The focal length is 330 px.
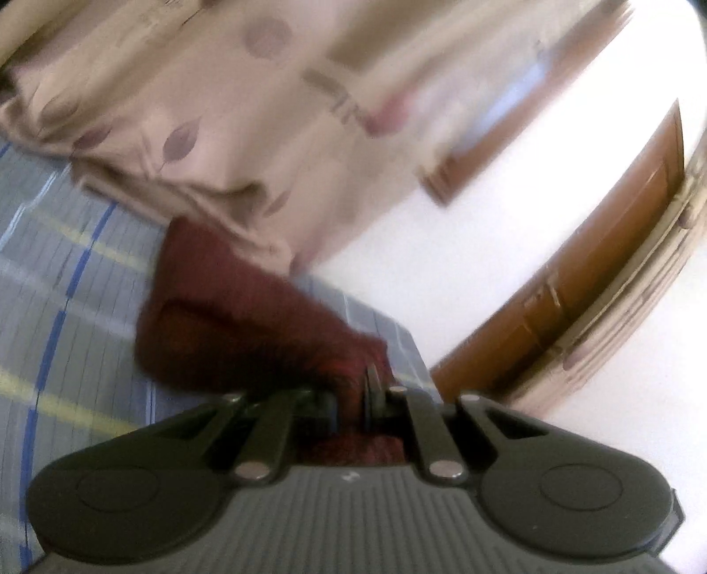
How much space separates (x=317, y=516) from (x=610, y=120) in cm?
123.1

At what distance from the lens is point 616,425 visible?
1258mm

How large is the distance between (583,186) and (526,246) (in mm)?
303

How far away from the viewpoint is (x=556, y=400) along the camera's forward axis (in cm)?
137.5

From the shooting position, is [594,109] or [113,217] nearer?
[113,217]

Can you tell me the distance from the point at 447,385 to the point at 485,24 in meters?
1.185

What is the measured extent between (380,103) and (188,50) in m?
0.351

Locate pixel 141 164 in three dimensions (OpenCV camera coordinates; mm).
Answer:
(-353, -213, 441)

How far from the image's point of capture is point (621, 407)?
127.1cm

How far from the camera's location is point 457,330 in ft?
3.472

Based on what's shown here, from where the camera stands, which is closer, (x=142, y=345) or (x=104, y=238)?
(x=142, y=345)

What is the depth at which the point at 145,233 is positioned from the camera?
38.5 cm

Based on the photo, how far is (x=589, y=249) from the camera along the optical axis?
39.79 inches

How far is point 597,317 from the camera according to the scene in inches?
45.75

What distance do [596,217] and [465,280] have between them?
0.585 m

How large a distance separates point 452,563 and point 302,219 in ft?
2.226

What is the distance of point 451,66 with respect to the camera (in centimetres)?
54.4

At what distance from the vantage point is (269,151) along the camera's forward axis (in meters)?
0.511

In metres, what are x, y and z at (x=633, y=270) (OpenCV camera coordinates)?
(1.296, -0.094, 1.103)

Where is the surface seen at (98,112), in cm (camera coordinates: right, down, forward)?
(-38.8, -27.3, 33.6)

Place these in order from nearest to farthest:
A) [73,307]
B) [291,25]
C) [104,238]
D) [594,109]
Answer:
[73,307]
[104,238]
[291,25]
[594,109]

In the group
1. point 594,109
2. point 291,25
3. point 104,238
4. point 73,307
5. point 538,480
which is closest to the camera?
point 538,480

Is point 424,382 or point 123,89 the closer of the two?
point 123,89
